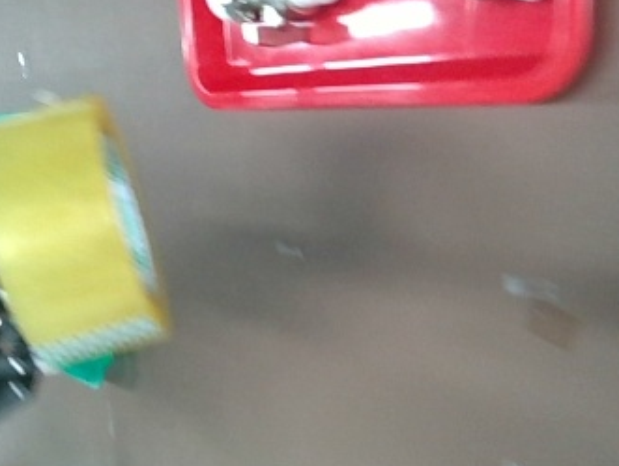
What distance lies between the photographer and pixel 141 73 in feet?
2.26

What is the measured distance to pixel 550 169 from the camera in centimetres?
41.8

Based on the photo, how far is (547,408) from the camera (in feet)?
1.49

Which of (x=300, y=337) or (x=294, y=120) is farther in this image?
(x=300, y=337)

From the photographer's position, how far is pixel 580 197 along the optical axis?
1.345 ft

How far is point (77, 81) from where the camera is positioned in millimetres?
782

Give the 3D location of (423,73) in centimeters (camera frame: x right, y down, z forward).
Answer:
(6.9, -9.7, 44.7)

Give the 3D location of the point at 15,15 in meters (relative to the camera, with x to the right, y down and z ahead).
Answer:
(-0.357, -0.264, 0.856)

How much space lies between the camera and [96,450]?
965 millimetres

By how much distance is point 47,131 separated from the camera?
0.949ft

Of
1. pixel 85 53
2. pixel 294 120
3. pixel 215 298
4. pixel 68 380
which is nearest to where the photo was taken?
pixel 294 120

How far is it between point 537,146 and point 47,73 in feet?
2.01

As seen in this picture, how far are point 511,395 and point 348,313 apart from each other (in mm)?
140

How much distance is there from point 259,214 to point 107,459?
51.4 centimetres

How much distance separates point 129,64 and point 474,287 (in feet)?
1.36

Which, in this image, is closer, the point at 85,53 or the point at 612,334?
the point at 612,334

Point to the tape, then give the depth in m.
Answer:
[62, 246], 0.275 m

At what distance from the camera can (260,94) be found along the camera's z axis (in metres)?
0.54
